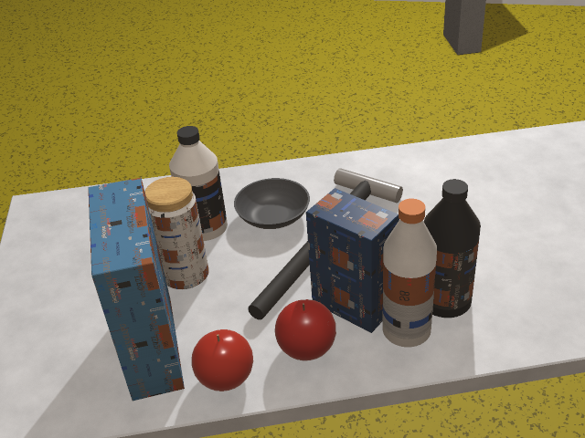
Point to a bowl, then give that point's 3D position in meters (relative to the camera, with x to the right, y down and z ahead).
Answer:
(271,203), at (-0.032, -0.025, 1.176)

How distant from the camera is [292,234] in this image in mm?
1117

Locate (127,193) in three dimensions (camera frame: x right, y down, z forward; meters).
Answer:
(-0.192, -0.029, 0.874)

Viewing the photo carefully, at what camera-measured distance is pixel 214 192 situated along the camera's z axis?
1079 mm

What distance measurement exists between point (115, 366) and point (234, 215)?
1.051ft

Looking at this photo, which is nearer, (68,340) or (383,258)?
(383,258)

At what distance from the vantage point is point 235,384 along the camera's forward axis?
0.87 meters

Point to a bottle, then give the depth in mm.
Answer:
(202, 180), 1054 mm

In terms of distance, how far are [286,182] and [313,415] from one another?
1.353 ft

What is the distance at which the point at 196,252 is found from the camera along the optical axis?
3.306 ft

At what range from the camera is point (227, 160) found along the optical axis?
2.46 meters

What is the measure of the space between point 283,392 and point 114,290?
243mm

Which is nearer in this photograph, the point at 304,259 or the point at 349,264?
the point at 349,264

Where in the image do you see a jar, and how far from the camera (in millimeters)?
(177, 232), 970 millimeters

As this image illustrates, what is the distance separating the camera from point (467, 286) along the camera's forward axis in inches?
36.89

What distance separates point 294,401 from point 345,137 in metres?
1.73

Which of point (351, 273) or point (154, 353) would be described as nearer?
point (154, 353)

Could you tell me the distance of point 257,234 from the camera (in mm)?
1123

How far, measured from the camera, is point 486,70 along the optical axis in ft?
9.27

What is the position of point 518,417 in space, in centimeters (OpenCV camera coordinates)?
(49.3, 43.3, 160.2)
